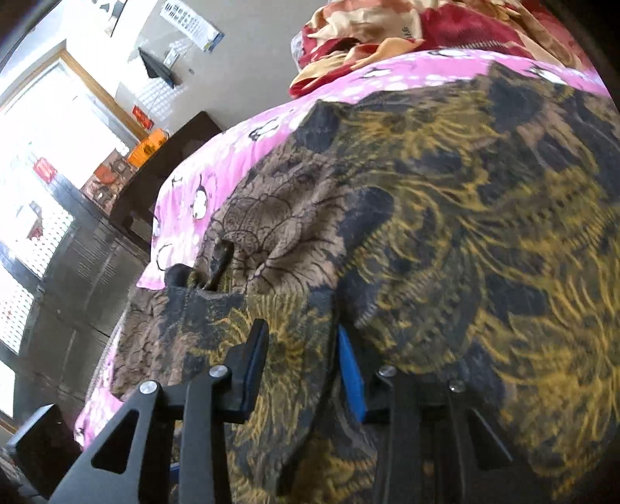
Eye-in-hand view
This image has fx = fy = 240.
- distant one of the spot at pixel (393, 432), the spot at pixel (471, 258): The spot at pixel (471, 258)
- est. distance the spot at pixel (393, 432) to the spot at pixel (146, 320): 7 inches
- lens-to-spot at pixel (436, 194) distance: 4 inches
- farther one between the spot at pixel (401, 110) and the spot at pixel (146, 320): The spot at pixel (146, 320)
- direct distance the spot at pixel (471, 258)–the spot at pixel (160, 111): 91 inches
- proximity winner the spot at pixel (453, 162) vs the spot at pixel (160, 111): The spot at pixel (453, 162)
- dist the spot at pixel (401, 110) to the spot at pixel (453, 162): 2 inches
